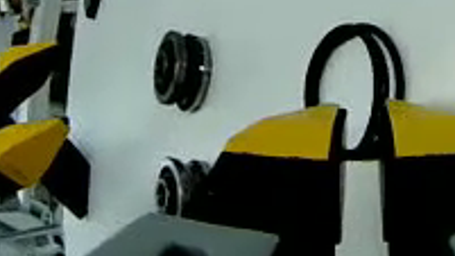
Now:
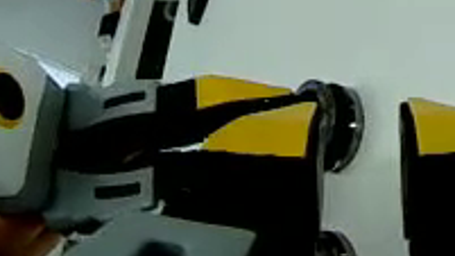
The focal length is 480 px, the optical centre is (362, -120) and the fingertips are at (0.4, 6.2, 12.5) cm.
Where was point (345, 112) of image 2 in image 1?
[196, 56]
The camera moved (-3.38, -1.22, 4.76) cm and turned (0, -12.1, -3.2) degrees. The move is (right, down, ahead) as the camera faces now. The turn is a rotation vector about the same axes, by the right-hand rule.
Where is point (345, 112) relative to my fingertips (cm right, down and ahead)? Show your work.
In image 1: (196, 56)
Lens distortion: large, but it mostly cancels out here
With the camera's turn undone = (196, 56) rotated by (0, 12.1, 3.2) degrees = (294, 41)
Shift in y = 41 − 112 = -71 px
Pixels from centre = 41 − (-120) = 161 px
Depth = (focal length × move down − pixels from centre × move ahead) / shift = (480 × (-1.22) − 161 × 4.76) / (-71) = (-585.6 − 766.36) / (-71) = -1351.96 / (-71) = 19.0 cm
Right of the camera ≈ -0.7 cm
Down from the camera ≈ 10.0 cm
Offset = (right, down, depth) − fingertips = (-0.7, 10.0, 19.0) − (0.4, 6.2, 12.5) = (-1.1, 3.8, 6.5) cm
Between the fingers? no
